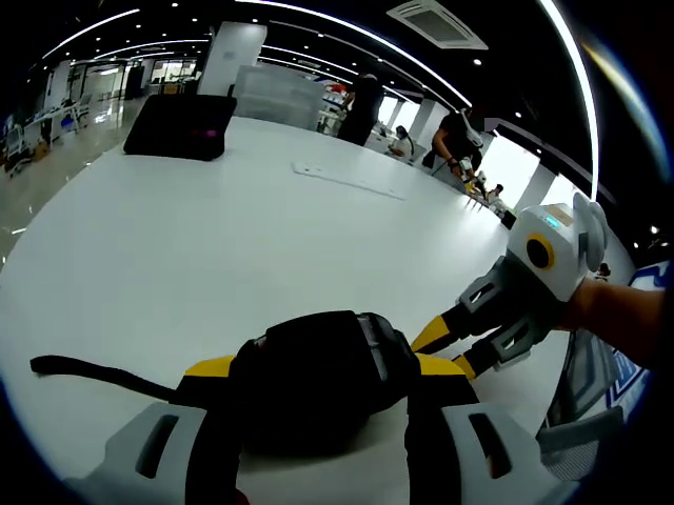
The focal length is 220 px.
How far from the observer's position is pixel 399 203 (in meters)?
0.523

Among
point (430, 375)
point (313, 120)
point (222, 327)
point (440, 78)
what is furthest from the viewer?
point (440, 78)

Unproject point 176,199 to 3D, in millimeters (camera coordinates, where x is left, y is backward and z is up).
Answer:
(206, -238, 75)

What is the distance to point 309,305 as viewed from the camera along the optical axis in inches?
7.79

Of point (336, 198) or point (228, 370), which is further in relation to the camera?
point (336, 198)

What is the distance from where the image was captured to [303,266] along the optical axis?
9.22 inches

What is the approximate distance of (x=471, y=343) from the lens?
0.232m

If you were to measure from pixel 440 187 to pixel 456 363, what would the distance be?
1.133 m

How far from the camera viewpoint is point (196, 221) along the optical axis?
222 millimetres

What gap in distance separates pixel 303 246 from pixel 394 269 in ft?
0.408

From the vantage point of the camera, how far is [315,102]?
933 millimetres

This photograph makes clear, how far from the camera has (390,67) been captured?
150.30 inches

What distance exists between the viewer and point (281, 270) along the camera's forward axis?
0.713 ft

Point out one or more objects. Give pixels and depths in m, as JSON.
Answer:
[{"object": "case", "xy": [315, 380], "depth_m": 0.072}]

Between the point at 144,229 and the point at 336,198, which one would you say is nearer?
the point at 144,229

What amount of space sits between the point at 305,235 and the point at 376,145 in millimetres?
3164

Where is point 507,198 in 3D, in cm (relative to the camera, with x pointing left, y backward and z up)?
(-426.3, -406.3, 139.8)

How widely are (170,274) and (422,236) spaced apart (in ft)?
1.378
